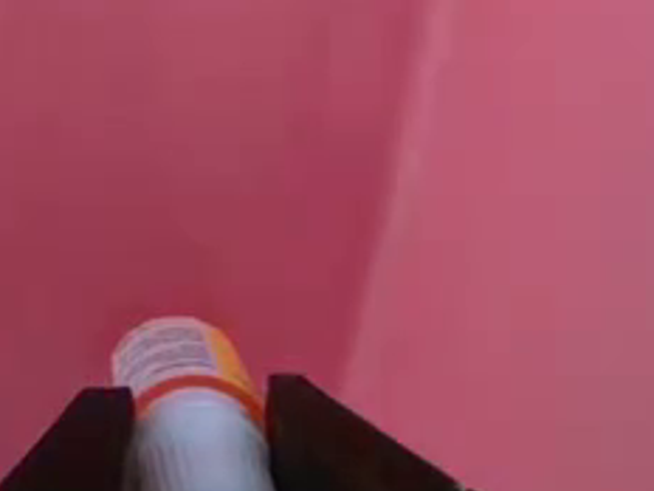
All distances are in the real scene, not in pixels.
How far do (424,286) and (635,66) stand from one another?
0.044 metres

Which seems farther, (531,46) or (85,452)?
(531,46)

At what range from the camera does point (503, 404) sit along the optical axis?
6.03 inches

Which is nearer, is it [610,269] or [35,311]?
[35,311]

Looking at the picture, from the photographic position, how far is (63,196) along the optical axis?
0.123 metres

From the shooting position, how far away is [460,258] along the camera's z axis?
0.475 ft

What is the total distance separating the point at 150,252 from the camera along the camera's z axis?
129 millimetres

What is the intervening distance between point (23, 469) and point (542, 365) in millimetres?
98

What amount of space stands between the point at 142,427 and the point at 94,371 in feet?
0.122

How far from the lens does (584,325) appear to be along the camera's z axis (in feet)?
0.507

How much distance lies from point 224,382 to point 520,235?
0.060 meters

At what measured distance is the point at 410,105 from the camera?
0.136 meters

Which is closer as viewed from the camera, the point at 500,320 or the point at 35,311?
the point at 35,311

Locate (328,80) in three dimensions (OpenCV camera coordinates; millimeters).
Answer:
(0, -23, 131)

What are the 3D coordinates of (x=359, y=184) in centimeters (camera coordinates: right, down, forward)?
(0.4, -0.9, 13.7)

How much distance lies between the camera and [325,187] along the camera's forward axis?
13.5 centimetres

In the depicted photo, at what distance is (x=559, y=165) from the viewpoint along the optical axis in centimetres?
14.6
